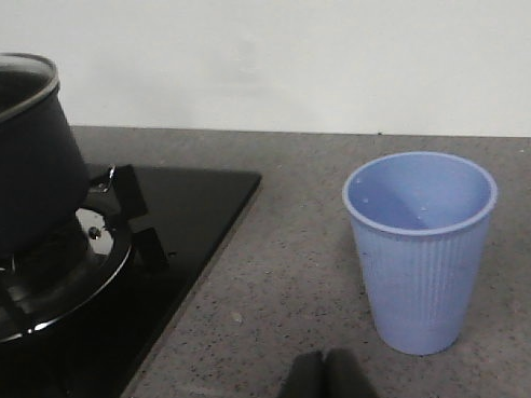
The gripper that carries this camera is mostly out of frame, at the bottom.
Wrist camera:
To aim at the metal-rimmed lid at pixel [16, 81], must I shift up or down in what my camera sees? Reply in plain English.
Looks like up.
Which side of the fingers is the ribbed light blue cup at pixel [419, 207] on, and how far over? Reply in plain English.
Around 5.9 cm to the right.
to reach the metal-rimmed lid at pixel [16, 81] do the jaws go right? Yes or no?
no
Along the approach direction, how far must the gripper still advance to reach the ribbed light blue cup? Reply in plain English.
Still 21.9 cm.
